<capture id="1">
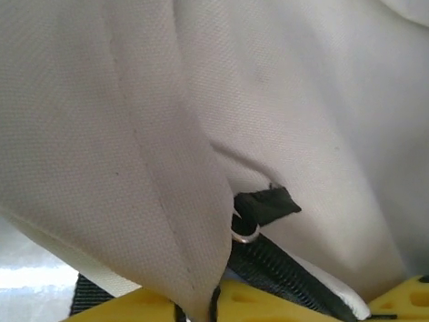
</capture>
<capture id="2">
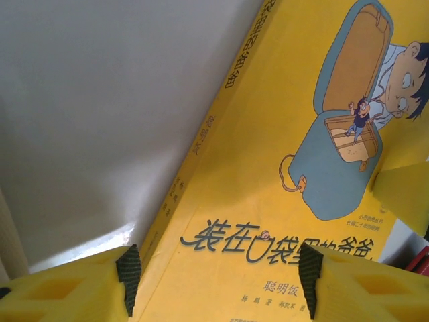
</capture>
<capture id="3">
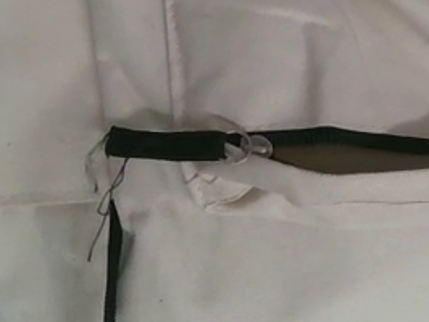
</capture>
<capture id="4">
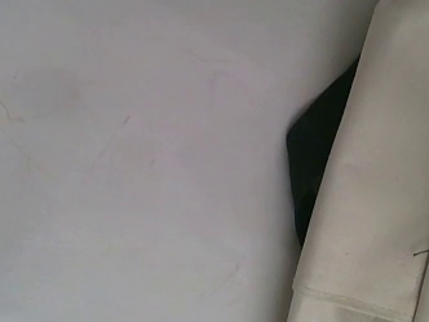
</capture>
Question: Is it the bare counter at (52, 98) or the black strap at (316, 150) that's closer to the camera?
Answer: The bare counter

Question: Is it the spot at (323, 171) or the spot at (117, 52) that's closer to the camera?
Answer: The spot at (117, 52)

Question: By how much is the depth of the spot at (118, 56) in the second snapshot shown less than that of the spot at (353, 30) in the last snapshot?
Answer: 0.170 metres

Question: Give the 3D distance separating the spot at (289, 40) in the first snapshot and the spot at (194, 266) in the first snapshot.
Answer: 0.084 metres

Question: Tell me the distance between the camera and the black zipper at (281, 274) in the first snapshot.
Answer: 0.104 metres

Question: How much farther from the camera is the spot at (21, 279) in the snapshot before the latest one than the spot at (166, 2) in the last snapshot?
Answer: 0.049 metres

